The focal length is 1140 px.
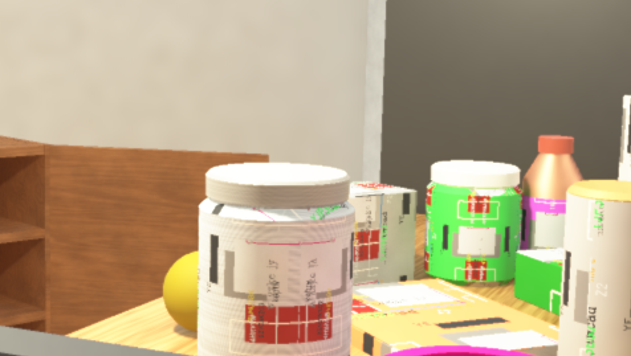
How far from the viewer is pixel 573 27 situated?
1249 mm

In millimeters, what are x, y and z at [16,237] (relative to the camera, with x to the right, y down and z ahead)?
(-482, 96, 1866)

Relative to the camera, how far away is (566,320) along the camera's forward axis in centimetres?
70.4

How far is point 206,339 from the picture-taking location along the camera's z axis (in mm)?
620

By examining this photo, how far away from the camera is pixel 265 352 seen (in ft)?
1.971

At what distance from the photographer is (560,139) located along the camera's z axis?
96.7cm

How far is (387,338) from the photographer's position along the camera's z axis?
2.445 ft

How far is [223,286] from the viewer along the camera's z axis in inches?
23.83

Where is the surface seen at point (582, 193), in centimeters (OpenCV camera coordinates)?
(16.2, 1.0, 68.7)

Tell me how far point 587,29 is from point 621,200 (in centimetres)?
60.9

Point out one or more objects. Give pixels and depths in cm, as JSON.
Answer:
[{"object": "jar", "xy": [472, 222], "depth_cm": 94.7}]

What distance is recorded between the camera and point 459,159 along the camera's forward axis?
4.326 ft

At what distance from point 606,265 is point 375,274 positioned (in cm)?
29.5
